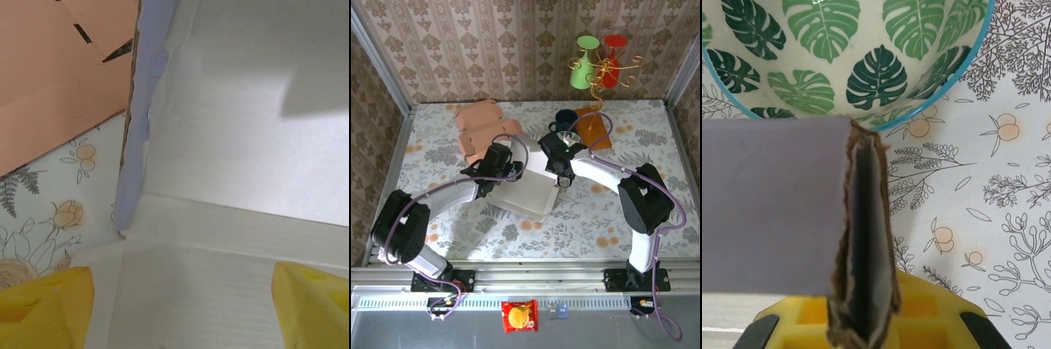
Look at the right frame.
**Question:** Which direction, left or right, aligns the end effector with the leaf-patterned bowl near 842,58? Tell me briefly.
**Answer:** left

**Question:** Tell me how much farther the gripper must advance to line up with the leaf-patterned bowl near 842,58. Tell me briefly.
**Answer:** About 10.0cm, forward only.

